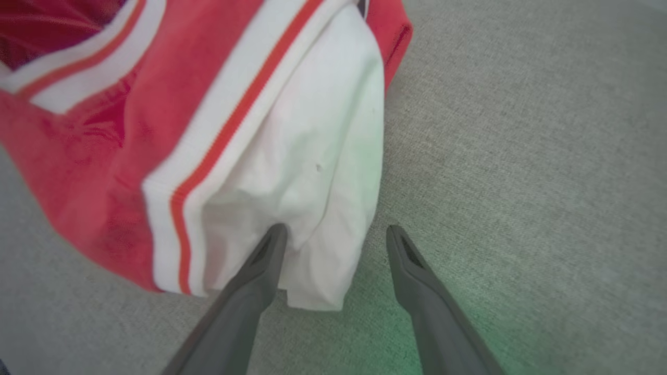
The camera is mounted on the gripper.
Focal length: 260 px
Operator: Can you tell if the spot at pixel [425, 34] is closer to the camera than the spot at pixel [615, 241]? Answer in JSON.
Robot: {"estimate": false}
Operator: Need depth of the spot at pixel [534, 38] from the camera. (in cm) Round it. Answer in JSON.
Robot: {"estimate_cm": 14}
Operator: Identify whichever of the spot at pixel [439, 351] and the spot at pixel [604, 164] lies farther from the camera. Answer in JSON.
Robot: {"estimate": "spot at pixel [604, 164]"}
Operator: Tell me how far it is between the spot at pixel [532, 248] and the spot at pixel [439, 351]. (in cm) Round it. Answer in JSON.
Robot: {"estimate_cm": 7}
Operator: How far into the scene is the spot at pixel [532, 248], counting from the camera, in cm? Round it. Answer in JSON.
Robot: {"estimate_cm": 10}
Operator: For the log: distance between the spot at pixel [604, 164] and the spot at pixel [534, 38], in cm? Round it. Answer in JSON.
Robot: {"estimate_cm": 9}
